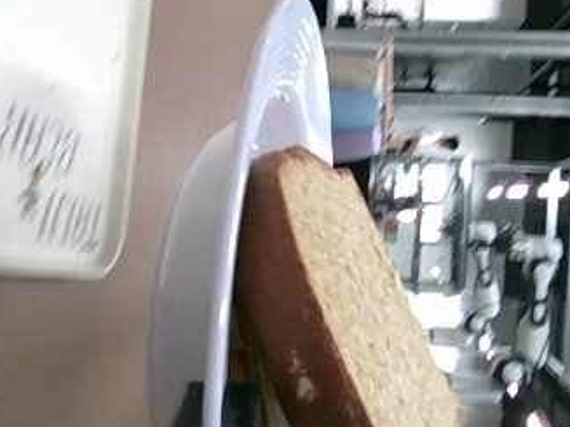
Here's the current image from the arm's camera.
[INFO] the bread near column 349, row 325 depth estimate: 169 mm
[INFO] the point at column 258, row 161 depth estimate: 184 mm
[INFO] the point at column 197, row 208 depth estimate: 173 mm
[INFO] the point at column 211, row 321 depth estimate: 141 mm
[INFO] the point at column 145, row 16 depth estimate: 493 mm
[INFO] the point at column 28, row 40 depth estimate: 342 mm
